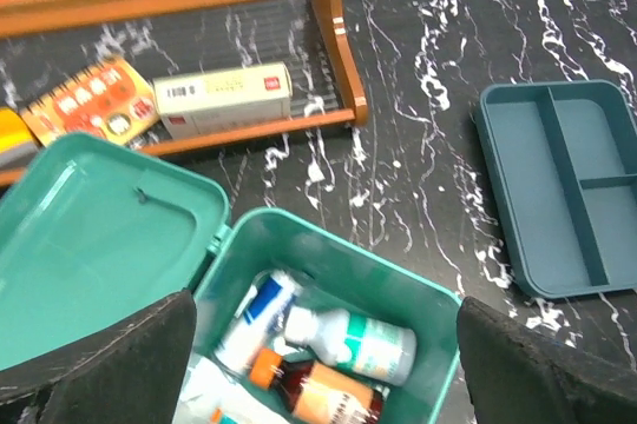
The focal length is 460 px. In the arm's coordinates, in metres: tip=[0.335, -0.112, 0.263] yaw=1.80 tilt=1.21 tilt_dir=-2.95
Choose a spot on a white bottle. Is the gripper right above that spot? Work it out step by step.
White bottle: at (356, 343)
Spot straight below the gripper: (297, 362)
Offset right in the image ≈ 0.043 m
Offset up in the image ≈ 0.015 m
Image right, in the arm's axes = (cos(yaw), sin(yaw)) = (cos(1.80), sin(1.80)) = (-0.227, 0.974)
Image up, in the arm's axes = (-sin(yaw), cos(yaw)) = (-0.974, -0.227)
Move = offset right * image right + offset up * image up = 0.043 * (-0.227, 0.974) + 0.015 * (-0.974, -0.227) = (-0.024, 0.038) m
Goal = tip + move = (0.335, -0.112) + (-0.024, 0.038) = (0.311, -0.074) m
Distance to move = sqrt((-0.024)^2 + 0.038^2) = 0.045 m
Lined up (within 0.02 m)? 0.045 >= 0.02, so no
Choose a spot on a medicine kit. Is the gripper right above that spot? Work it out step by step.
Medicine kit: at (107, 227)
Spot straight below the gripper: (297, 362)
Offset right in the image ≈ -0.138 m
Offset up in the image ≈ 0.087 m
Image right, in the arm's axes = (cos(yaw), sin(yaw)) = (cos(1.80), sin(1.80)) = (-0.227, 0.974)
Image up, in the arm's axes = (-sin(yaw), cos(yaw)) = (-0.974, -0.227)
Move = offset right * image right + offset up * image up = -0.138 * (-0.227, 0.974) + 0.087 * (-0.974, -0.227) = (-0.053, -0.154) m
Goal = tip + move = (0.335, -0.112) + (-0.053, -0.154) = (0.282, -0.266) m
Distance to move = sqrt((-0.053)^2 + (-0.154)^2) = 0.163 m
Lined up (within 0.02 m)? 0.163 >= 0.02, so no
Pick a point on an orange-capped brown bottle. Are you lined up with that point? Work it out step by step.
Orange-capped brown bottle: at (343, 408)
Spot straight below the gripper: (297, 362)
Offset right in the image ≈ 0.034 m
Offset up in the image ≈ -0.032 m
Image right, in the arm's axes = (cos(yaw), sin(yaw)) = (cos(1.80), sin(1.80)) = (-0.227, 0.974)
Image up, in the arm's axes = (-sin(yaw), cos(yaw)) = (-0.974, -0.227)
Move = offset right * image right + offset up * image up = 0.034 * (-0.227, 0.974) + (-0.032) * (-0.974, -0.227) = (0.023, 0.040) m
Goal = tip + move = (0.335, -0.112) + (0.023, 0.040) = (0.358, -0.072) m
Distance to move = sqrt(0.023^2 + 0.040^2) = 0.046 m
Lined up (within 0.02 m)? 0.046 >= 0.02, so no
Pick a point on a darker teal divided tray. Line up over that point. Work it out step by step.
Darker teal divided tray: at (588, 230)
Spot straight below the gripper: (297, 362)
Offset right in the image ≈ 0.264 m
Offset up in the image ≈ 0.124 m
Image right, in the arm's axes = (cos(yaw), sin(yaw)) = (cos(1.80), sin(1.80)) = (-0.227, 0.974)
Image up, in the arm's axes = (-sin(yaw), cos(yaw)) = (-0.974, -0.227)
Move = offset right * image right + offset up * image up = 0.264 * (-0.227, 0.974) + 0.124 * (-0.974, -0.227) = (-0.181, 0.229) m
Goal = tip + move = (0.335, -0.112) + (-0.181, 0.229) = (0.154, 0.117) m
Distance to move = sqrt((-0.181)^2 + 0.229^2) = 0.292 m
Lined up before moving (within 0.02 m)? 0.292 >= 0.02, so no
